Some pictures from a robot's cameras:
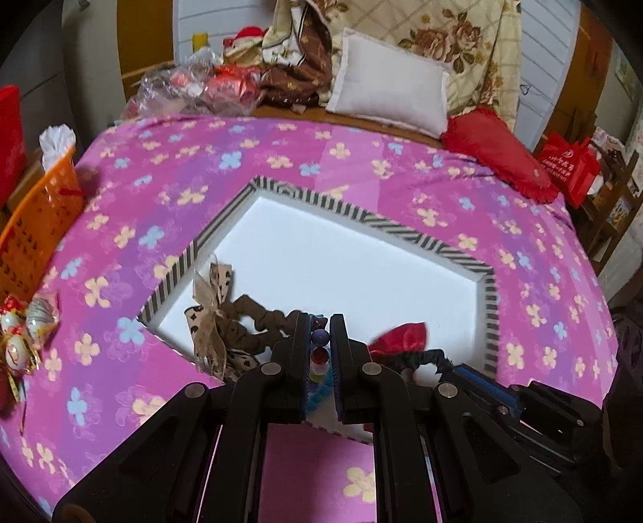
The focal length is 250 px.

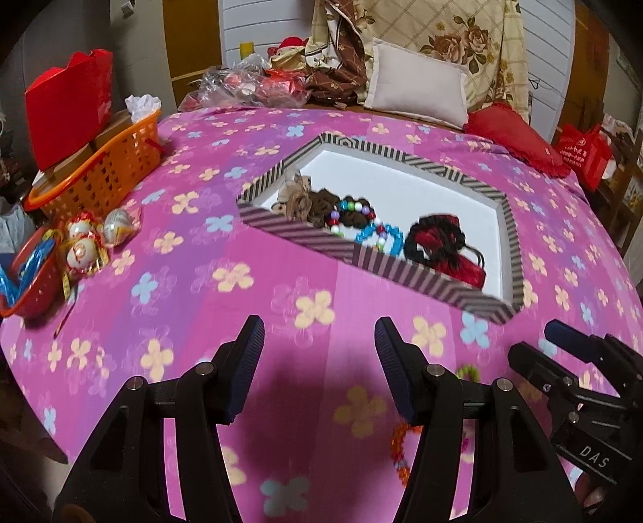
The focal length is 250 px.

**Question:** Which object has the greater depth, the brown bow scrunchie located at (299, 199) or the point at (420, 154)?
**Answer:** the point at (420, 154)

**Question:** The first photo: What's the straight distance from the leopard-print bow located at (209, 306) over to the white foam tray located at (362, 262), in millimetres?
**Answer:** about 172 mm

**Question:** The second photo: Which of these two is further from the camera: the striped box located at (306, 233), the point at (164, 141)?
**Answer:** the point at (164, 141)

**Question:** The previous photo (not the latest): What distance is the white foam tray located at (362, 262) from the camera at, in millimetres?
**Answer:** about 283 mm

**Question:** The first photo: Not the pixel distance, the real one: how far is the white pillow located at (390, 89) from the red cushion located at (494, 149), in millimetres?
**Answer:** about 370 mm

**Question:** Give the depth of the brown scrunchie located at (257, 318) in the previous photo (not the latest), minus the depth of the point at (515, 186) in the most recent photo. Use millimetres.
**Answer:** -195 mm

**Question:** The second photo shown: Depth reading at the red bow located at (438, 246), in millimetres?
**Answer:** about 251 mm

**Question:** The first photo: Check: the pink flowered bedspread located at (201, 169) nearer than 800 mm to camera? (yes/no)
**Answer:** yes

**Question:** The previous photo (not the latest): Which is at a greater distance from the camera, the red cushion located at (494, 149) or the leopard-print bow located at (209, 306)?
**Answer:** the red cushion

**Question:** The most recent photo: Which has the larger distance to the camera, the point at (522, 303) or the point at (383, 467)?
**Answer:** the point at (522, 303)

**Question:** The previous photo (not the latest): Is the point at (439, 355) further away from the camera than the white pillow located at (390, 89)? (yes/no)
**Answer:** no

